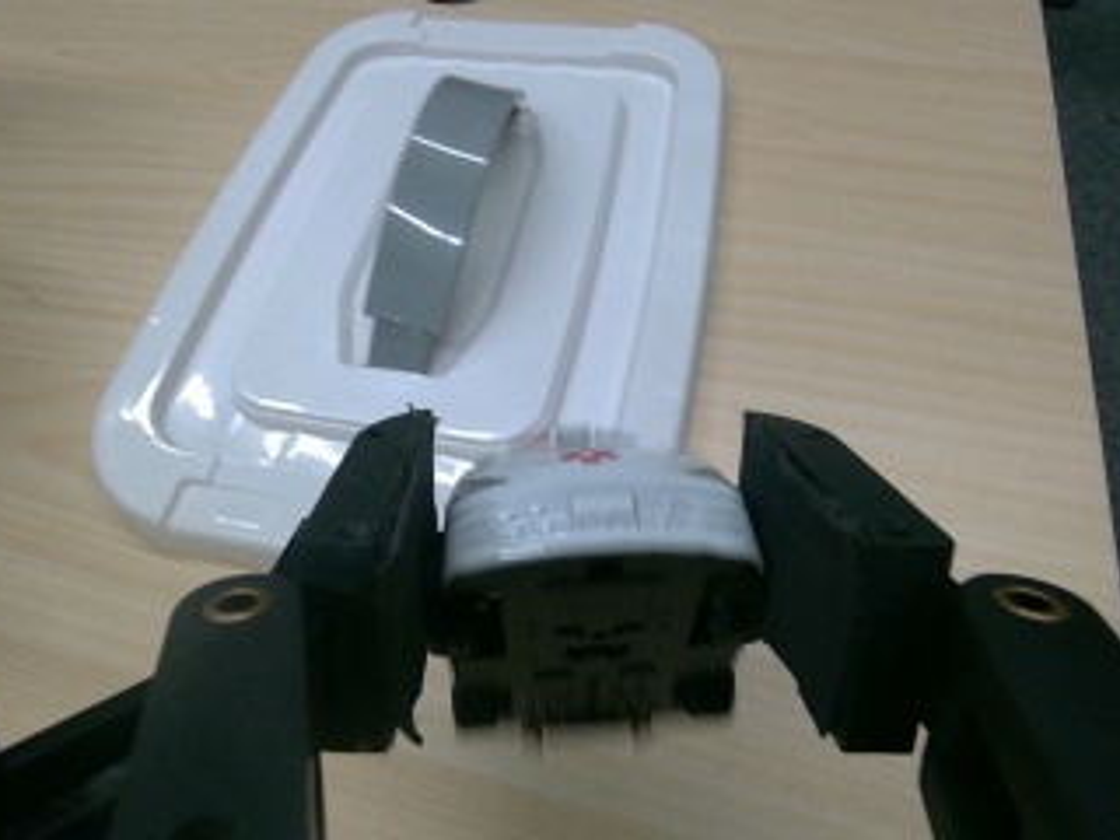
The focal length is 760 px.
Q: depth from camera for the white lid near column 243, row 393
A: 228 mm
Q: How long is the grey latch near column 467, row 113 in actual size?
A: 93 mm
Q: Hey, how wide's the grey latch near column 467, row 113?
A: 25 mm
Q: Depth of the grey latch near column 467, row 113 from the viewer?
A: 230 mm
